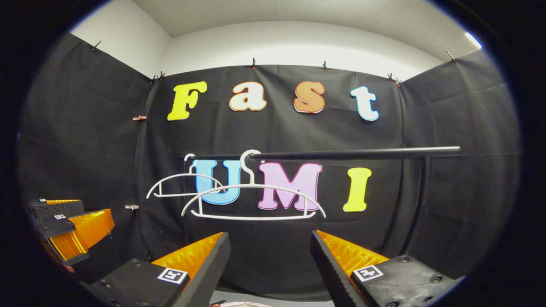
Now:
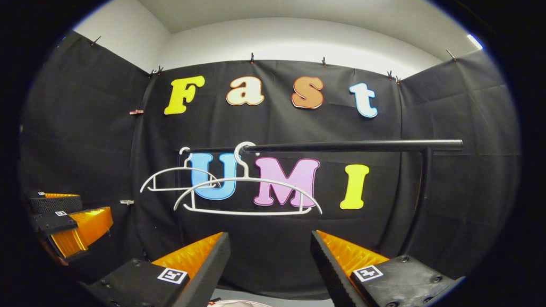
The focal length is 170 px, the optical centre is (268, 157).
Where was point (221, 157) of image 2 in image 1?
[225, 163]
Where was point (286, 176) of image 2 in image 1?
[289, 180]
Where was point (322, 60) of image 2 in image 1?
[323, 64]
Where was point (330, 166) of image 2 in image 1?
[333, 170]
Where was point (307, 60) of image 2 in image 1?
[308, 64]
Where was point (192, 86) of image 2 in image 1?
[194, 92]
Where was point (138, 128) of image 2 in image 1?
[141, 134]
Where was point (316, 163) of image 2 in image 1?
[319, 167]
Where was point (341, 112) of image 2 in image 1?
[343, 116]
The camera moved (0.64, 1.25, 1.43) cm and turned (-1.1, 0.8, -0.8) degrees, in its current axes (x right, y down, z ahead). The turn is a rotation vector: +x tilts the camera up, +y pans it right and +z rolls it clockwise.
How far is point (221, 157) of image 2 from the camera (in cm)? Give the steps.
Match in image 1: (225, 163)
Lens distortion: small
With the camera's turn undone = (225, 163) rotated by (1.1, -0.8, 0.8) degrees = (222, 159)
Parallax in y = 159 - 157 = 2 px, too small to triangulate
Depth by eye ≈ 98.8 cm
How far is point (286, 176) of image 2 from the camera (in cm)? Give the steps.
Match in image 1: (289, 180)
Lens distortion: small
With the camera's turn undone = (289, 180) rotated by (1.1, -0.8, 0.8) degrees = (286, 177)
Parallax in y = 177 - 176 = 1 px, too small to triangulate
Depth by eye ≈ 98.0 cm
